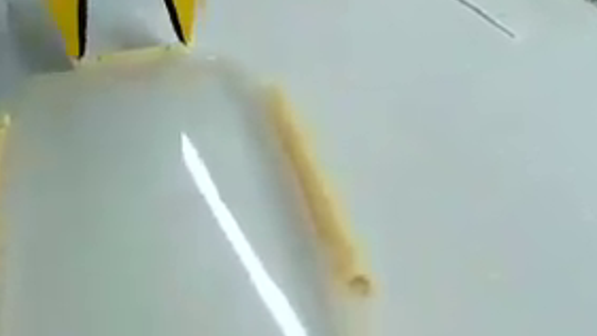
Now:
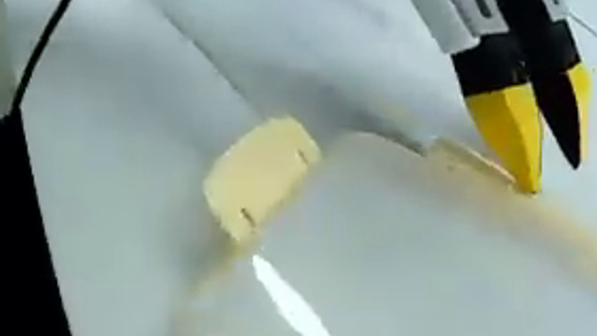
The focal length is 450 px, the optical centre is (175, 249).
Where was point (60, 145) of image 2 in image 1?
out of view
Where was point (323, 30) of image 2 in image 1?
[118, 4]
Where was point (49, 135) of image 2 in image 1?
out of view
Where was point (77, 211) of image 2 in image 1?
out of view
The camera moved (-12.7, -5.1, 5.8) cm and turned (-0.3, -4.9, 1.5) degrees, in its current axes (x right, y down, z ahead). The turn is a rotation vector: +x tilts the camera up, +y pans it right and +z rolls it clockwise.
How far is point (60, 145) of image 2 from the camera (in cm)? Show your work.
In image 1: out of view, so can't triangulate
Depth by eye ~ 22.8 cm
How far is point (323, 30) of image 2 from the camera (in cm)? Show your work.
In image 1: (118, 4)
Lens distortion: too large to triangulate
Depth by eye ~ 27.4 cm
